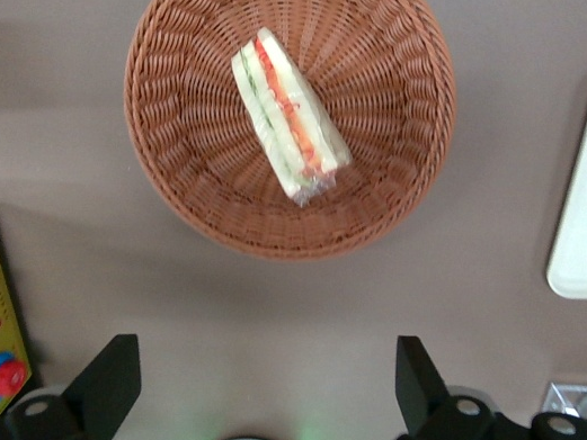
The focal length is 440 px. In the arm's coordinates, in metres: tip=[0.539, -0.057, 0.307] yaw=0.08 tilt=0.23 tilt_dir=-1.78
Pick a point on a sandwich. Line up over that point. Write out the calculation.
Sandwich: pixel (299, 138)
Where the gripper would land: (301, 180)
Error right in the image ~ -0.003 m
Error up in the image ~ 0.027 m
Image right, in the arm's axes = (cos(yaw), sin(yaw)) = (cos(0.08), sin(0.08)) = (0.997, 0.080)
Image up, in the arm's axes = (-sin(yaw), cos(yaw)) = (-0.080, 0.997)
Move = error right * image right + error up * image up = -0.003 * (0.997, 0.080) + 0.027 * (-0.080, 0.997) = (-0.005, 0.027) m
Target = tip + move = (0.539, -0.057) + (-0.005, 0.027) = (0.534, -0.030) m
Length of the move = sqrt((-0.005)**2 + 0.027**2) = 0.027 m
Lined up before moving (within 0.02 m)? 0.027 >= 0.02, so no
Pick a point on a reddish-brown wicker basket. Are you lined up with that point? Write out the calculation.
Reddish-brown wicker basket: pixel (357, 27)
Where the gripper would land: (301, 180)
Error right in the image ~ 0.045 m
Error up in the image ~ 0.106 m
Image right, in the arm's axes = (cos(yaw), sin(yaw)) = (cos(0.08), sin(0.08)) = (0.997, 0.080)
Image up, in the arm's axes = (-sin(yaw), cos(yaw)) = (-0.080, 0.997)
Move = error right * image right + error up * image up = 0.045 * (0.997, 0.080) + 0.106 * (-0.080, 0.997) = (0.036, 0.109) m
Target = tip + move = (0.539, -0.057) + (0.036, 0.109) = (0.575, 0.052) m
Length of the move = sqrt(0.036**2 + 0.109**2) = 0.115 m
Lined up (within 0.02 m)? 0.115 >= 0.02, so no
